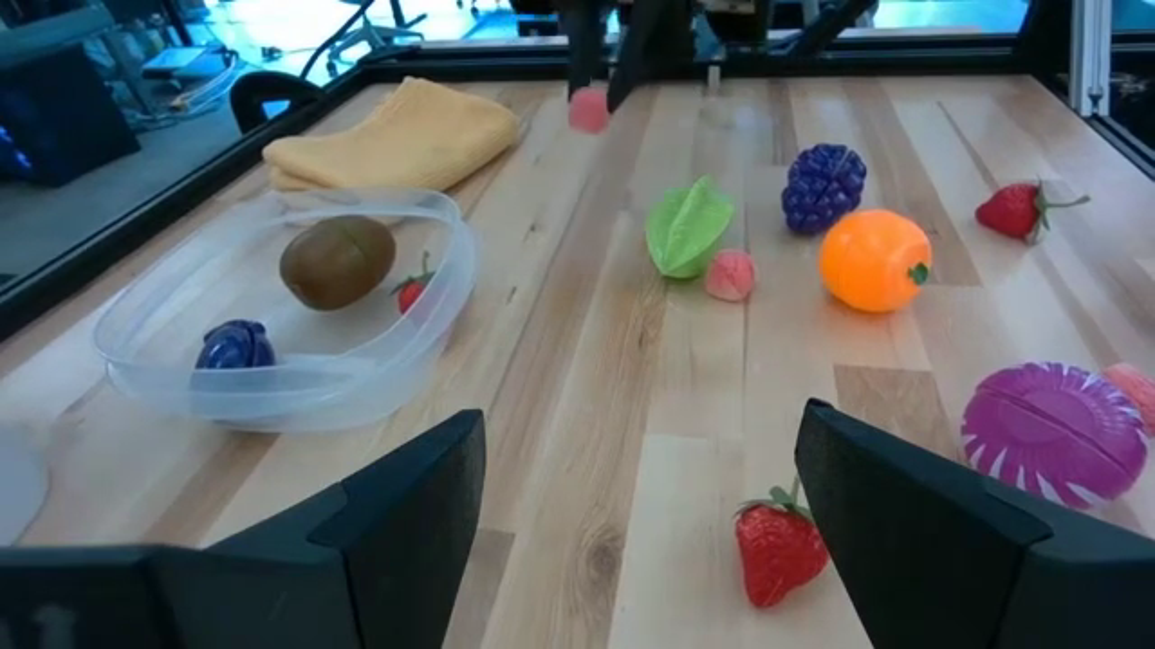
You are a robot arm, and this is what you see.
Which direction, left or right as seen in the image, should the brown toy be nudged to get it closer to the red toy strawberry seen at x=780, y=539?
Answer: Right
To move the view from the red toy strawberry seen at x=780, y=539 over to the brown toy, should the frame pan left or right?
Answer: Left
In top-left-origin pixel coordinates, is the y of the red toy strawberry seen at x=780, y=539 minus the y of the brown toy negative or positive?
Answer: Positive
